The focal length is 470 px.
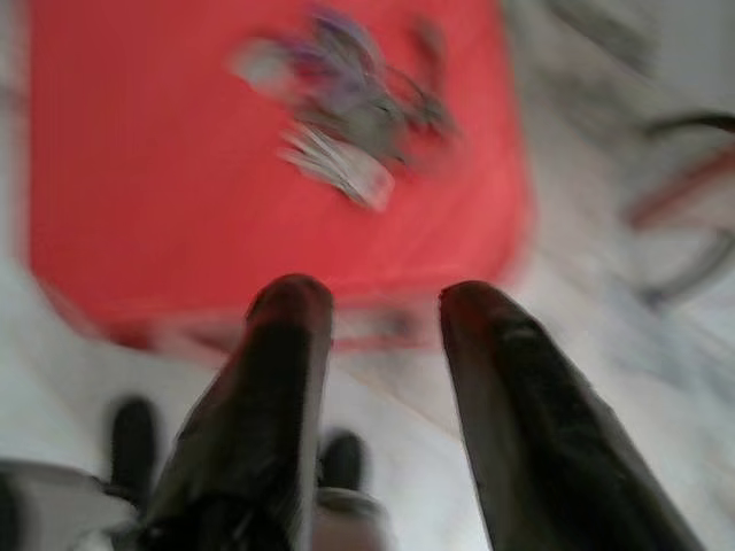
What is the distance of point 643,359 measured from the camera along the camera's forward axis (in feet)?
2.22

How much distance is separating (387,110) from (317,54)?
48 millimetres

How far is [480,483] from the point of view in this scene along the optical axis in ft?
0.26

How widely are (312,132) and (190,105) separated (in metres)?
0.07

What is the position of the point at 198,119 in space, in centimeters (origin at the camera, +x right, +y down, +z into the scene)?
(-8.8, -7.6, 24.1)

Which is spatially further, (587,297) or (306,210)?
(587,297)

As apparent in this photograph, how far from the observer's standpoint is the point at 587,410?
0.06 meters

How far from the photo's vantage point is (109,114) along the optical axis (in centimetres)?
24.3

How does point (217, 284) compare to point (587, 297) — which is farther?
point (587, 297)

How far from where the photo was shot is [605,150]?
0.81m

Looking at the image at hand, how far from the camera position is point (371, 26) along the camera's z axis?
250 millimetres

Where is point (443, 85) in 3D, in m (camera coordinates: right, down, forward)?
(0.041, -0.095, 0.246)

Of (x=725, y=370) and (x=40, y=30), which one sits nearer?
(x=40, y=30)

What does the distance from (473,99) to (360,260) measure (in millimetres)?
105

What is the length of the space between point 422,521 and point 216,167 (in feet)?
1.89

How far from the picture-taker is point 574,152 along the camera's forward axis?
80.2 cm

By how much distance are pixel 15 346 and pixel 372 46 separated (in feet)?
2.25

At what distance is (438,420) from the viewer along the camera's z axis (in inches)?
25.55

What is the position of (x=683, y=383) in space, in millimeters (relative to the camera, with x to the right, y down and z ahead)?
(463, 174, 674)

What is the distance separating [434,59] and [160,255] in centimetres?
17.6

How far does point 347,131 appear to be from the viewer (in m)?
0.24
